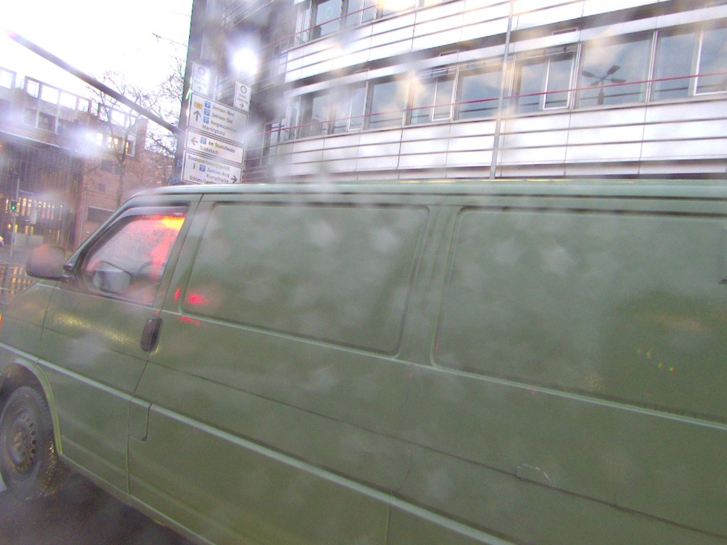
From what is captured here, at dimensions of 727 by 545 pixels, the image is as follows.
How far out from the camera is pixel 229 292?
1939 millimetres

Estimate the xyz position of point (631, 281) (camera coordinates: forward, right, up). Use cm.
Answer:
(114, 67, -2)

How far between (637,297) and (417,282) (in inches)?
26.4

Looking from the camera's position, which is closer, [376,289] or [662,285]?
[662,285]

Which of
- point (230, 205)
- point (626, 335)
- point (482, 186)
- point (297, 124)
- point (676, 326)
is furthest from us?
point (230, 205)

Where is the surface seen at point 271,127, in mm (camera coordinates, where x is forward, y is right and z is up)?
(1998, -399, 601)

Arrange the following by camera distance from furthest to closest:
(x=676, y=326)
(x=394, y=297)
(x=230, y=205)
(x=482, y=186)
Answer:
(x=230, y=205), (x=482, y=186), (x=394, y=297), (x=676, y=326)

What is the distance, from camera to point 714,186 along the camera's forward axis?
1244 millimetres

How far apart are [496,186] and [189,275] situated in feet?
4.65

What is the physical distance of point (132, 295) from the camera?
272cm

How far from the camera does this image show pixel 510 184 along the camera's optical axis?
5.04 ft

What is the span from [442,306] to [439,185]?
1.52ft

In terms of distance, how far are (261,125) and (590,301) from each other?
1.51 m

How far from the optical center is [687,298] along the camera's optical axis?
1100 mm

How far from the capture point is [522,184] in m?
1.52

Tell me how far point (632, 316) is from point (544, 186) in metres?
0.46

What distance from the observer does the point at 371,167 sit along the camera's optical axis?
1825 mm

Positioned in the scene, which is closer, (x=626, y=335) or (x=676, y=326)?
(x=676, y=326)

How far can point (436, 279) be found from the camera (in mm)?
1388

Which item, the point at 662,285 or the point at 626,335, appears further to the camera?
the point at 626,335

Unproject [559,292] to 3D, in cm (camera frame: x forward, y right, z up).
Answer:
(133, 57, -6)

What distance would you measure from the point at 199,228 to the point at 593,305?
170 centimetres

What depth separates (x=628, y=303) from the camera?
45.0 inches
